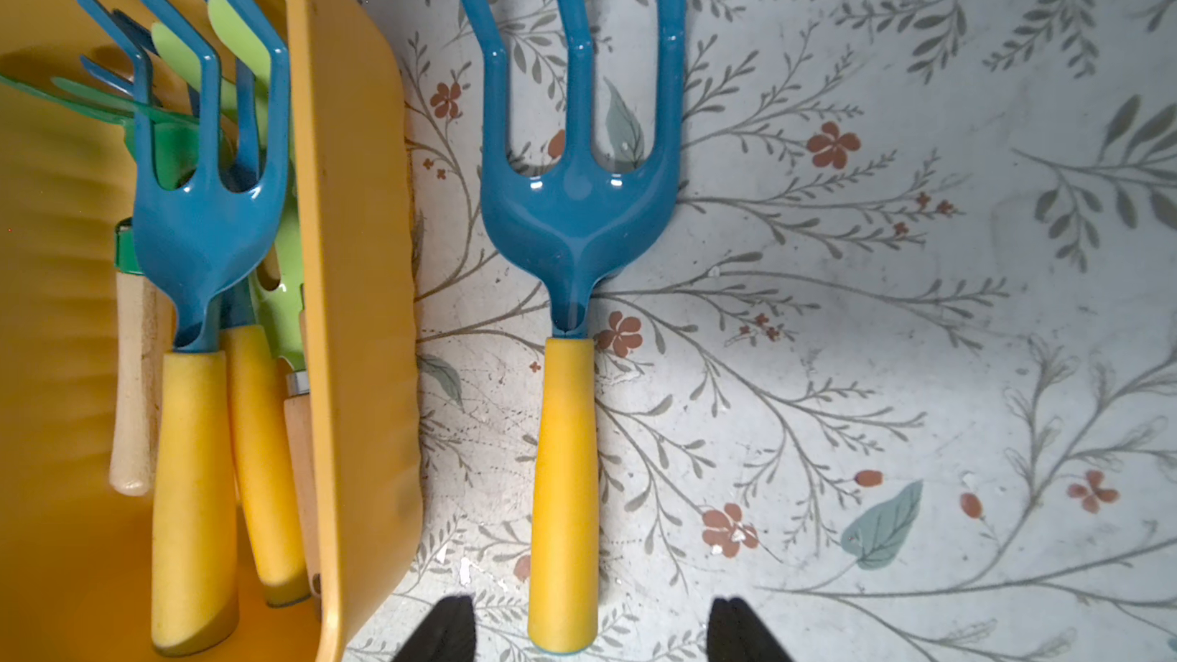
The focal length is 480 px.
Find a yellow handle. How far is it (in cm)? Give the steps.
Location: (566, 459)
Edge pixels: (534, 495), (597, 496)
Apparent size = √((597 − 534)² + (496 − 495)²) = 63 px
Physical size ≈ 2.2 cm
Depth = focal length × physical size ÷ apparent size = 480 × 2.2 ÷ 63 = 16.8 cm
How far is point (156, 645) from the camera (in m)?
0.174
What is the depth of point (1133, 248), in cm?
14.5
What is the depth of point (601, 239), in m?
0.170
